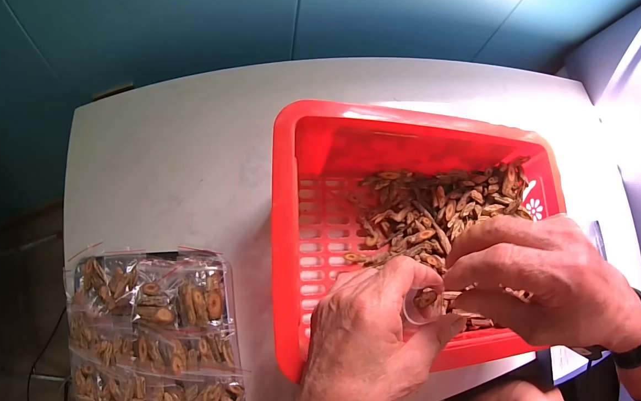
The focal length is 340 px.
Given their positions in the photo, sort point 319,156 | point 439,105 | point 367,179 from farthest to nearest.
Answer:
point 439,105
point 367,179
point 319,156

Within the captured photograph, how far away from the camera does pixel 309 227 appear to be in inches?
15.13

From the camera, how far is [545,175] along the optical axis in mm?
304

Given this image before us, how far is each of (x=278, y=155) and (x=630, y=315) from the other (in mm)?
285

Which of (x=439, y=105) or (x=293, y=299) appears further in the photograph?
(x=439, y=105)

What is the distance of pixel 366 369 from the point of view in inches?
6.66

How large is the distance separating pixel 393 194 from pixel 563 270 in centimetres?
25.5

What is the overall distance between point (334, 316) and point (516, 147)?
0.269m

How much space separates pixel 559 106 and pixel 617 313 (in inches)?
20.70

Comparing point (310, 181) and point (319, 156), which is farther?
point (310, 181)

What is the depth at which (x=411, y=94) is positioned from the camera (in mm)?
456

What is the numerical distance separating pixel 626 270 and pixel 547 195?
0.393 m

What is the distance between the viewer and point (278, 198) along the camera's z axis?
0.255 metres

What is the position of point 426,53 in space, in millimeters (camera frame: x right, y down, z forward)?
(192, -284, 578)

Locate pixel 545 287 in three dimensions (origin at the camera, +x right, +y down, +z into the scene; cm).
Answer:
(11.1, 4.0, 13.6)

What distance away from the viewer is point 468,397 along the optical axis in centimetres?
46.5

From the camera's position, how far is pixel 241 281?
35.7cm

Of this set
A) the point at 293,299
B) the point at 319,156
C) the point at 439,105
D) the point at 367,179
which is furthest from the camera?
the point at 439,105

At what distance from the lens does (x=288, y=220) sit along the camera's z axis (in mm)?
251

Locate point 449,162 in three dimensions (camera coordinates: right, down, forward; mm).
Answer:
(138, -44, 344)

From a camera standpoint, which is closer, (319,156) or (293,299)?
(293,299)

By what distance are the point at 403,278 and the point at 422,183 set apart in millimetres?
213

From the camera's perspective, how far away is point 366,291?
0.611 feet
